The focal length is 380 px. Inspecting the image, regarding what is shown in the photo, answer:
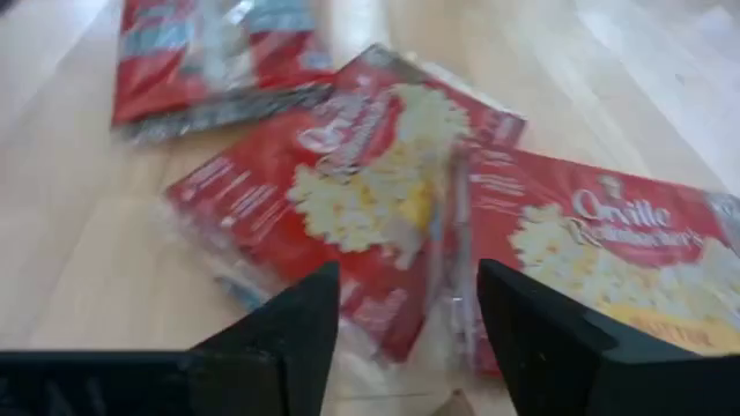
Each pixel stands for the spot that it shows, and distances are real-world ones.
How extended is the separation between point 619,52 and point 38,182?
0.399m

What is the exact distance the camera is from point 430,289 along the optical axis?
0.443ft

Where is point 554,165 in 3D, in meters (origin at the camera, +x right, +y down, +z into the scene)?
(0.086, -0.021, 0.174)

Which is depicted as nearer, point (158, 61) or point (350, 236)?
point (350, 236)

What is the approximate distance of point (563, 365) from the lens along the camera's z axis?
6.6 cm

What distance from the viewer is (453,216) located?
151mm

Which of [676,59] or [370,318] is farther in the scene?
[676,59]

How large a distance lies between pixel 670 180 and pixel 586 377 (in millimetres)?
213

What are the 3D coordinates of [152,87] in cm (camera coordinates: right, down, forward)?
(-10.1, -5.6, 17.0)

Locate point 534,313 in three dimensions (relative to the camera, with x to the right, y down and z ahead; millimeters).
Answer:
(33, 21, 74)

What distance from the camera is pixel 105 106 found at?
0.579 feet

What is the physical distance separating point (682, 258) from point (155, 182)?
22.6 cm

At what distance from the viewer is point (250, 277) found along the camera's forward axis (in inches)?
4.94

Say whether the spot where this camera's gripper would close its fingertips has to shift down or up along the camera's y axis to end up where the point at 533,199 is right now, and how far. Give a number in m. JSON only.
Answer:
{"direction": "up", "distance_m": 0.023}

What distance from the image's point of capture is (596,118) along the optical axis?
0.797 ft

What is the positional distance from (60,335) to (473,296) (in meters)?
0.132

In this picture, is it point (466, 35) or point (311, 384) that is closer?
point (311, 384)

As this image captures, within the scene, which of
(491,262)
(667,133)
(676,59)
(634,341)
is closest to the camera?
(634,341)

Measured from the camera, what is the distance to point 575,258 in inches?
5.67

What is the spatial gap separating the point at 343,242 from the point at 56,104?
0.504ft

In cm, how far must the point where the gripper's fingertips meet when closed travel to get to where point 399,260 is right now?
2.9

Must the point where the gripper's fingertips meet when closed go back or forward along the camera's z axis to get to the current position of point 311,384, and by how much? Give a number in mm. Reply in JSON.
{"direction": "back", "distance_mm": 34}

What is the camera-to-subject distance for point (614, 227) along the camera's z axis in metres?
0.160

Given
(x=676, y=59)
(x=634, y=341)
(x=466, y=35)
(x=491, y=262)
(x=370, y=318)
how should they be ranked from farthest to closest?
(x=676, y=59) > (x=466, y=35) > (x=370, y=318) > (x=491, y=262) > (x=634, y=341)

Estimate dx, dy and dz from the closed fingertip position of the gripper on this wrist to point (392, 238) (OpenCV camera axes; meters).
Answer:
(-0.003, -0.008, 0.034)

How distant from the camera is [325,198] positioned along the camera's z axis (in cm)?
14.7

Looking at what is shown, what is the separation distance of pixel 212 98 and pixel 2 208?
0.284 ft
